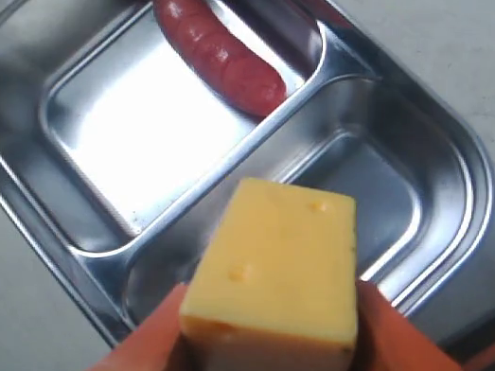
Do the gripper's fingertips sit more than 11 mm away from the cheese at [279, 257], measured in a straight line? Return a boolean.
True
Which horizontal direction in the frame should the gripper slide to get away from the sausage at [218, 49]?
Right
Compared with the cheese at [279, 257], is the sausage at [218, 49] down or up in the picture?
Up
